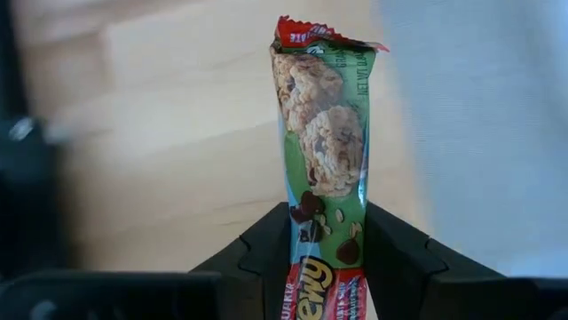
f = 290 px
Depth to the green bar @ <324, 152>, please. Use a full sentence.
Seen from the camera, the green bar @ <324, 152> lies at a depth of 85 mm.
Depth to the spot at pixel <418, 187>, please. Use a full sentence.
Seen from the camera, the spot at pixel <418, 187> lies at a depth of 180 mm.
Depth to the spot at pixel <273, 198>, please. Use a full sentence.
Seen from the camera, the spot at pixel <273, 198> lies at a depth of 185 mm.
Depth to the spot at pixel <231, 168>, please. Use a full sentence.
Seen from the camera, the spot at pixel <231, 168> lies at a depth of 187 mm.
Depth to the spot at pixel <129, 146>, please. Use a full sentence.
Seen from the camera, the spot at pixel <129, 146> lies at a depth of 191 mm.
